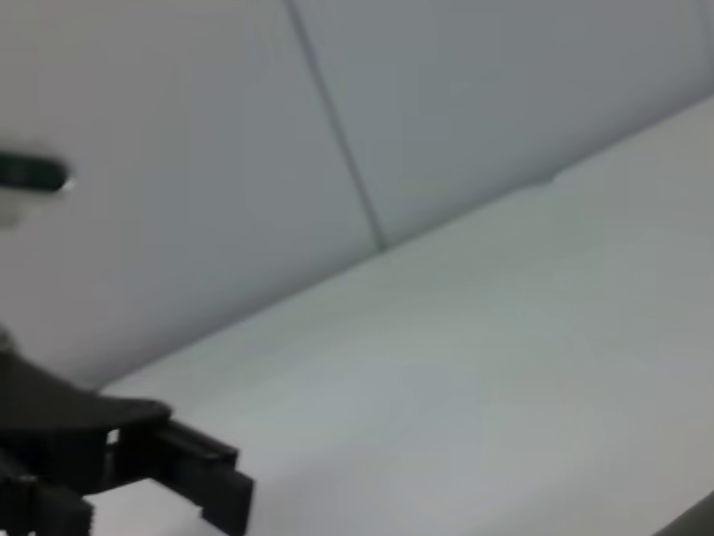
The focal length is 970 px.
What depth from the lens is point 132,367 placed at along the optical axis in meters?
0.856

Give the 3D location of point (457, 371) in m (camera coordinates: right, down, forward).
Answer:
(0.064, 0.066, 0.620)

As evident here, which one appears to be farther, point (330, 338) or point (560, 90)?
point (560, 90)

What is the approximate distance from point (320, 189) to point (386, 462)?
0.379 meters

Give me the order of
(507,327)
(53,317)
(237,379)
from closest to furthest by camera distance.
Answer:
(507,327) < (237,379) < (53,317)

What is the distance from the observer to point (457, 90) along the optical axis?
35.31 inches

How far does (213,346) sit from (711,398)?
17.55 inches

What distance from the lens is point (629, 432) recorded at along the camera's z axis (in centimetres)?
49.1

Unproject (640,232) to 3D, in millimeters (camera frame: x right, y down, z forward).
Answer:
(207, -26, 713)

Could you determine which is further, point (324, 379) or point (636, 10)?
point (636, 10)

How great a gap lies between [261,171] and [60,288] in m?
0.199

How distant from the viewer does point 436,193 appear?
0.916 metres

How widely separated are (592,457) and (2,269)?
0.535m

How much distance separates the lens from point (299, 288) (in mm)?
889

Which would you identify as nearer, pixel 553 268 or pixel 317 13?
pixel 553 268

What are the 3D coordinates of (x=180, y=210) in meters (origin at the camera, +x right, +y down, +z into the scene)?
(-0.153, -0.050, 0.846)

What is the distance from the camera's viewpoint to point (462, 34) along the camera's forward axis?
0.884 m

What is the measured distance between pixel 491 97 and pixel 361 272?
21.1 centimetres

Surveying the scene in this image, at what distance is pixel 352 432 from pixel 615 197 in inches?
13.07

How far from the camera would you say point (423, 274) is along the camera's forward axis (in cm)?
79.4

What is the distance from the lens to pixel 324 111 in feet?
2.832

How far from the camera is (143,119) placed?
0.816 metres

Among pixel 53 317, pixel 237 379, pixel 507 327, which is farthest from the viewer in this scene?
pixel 53 317
